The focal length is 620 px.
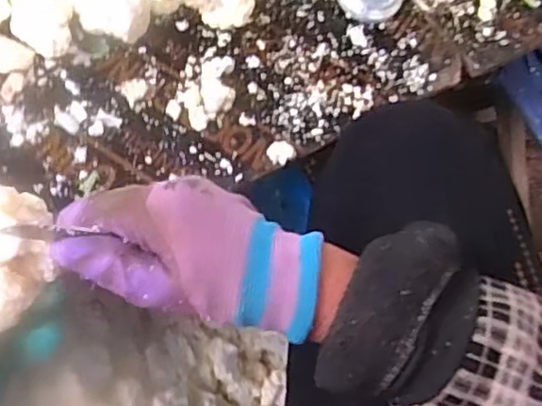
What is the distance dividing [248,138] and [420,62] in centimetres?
18.7

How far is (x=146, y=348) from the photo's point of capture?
0.676 meters

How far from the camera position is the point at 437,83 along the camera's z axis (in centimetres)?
59.1

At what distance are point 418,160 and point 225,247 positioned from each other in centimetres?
25.0

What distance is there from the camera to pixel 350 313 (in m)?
0.342

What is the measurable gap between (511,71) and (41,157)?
1.788 ft

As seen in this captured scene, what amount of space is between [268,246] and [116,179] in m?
0.205

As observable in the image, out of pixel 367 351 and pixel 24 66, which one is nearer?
pixel 367 351

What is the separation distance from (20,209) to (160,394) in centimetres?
34.8

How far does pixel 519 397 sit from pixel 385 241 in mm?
98

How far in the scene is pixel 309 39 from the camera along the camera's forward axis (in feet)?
1.935

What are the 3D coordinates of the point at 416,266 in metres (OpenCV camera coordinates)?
(0.075, 0.032, 0.347)

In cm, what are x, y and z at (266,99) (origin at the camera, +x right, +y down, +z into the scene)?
(-0.6, -9.4, 55.7)

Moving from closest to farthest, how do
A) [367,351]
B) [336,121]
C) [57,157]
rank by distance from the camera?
1. [367,351]
2. [57,157]
3. [336,121]

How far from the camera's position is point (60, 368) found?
23.20 inches

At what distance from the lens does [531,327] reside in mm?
355

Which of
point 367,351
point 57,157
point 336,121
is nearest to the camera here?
point 367,351

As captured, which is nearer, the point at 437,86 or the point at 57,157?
the point at 57,157

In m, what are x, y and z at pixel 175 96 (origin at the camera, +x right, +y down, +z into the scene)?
(-0.086, -0.096, 0.541)

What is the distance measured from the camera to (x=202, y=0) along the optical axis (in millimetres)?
535

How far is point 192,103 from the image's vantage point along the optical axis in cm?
53.3

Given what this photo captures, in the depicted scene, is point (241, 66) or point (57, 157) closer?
point (57, 157)

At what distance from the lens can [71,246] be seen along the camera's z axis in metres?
0.320
